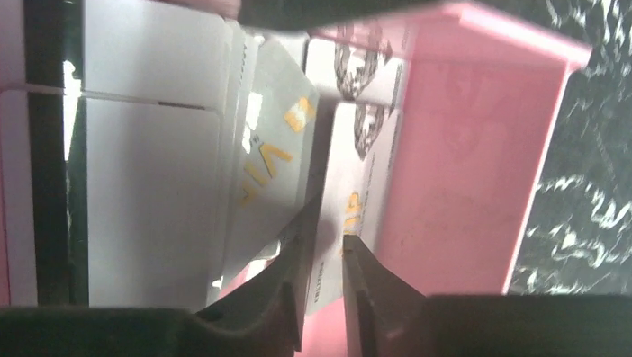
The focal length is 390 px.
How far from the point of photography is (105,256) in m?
0.126

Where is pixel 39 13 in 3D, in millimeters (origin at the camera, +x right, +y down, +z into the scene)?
(-70, -42, 101)

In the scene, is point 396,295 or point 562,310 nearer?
point 562,310

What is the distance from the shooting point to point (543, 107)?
0.123 metres

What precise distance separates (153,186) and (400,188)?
3.93 inches

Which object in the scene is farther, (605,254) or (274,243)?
(605,254)

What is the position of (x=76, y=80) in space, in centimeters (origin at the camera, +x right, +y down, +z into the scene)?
(-6.5, -2.7, 10.9)

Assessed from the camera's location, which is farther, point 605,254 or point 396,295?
point 605,254

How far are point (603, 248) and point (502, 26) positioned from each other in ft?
1.133

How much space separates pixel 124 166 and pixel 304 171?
63 mm

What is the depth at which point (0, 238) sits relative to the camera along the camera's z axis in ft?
0.364

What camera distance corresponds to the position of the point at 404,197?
16.9cm

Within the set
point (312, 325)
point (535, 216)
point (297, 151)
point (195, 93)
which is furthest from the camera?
point (535, 216)

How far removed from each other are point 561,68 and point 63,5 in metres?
0.142

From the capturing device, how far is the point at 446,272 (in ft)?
0.494

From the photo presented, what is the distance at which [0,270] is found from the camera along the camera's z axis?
0.113 meters

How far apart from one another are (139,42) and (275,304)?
0.273 ft

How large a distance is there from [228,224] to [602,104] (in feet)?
0.912

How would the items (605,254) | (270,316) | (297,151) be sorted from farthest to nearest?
1. (605,254)
2. (297,151)
3. (270,316)

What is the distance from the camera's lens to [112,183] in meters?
0.121

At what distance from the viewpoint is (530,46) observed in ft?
0.361

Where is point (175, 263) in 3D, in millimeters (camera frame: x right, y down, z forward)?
(-50, 31, 139)

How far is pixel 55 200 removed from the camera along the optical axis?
0.114 metres
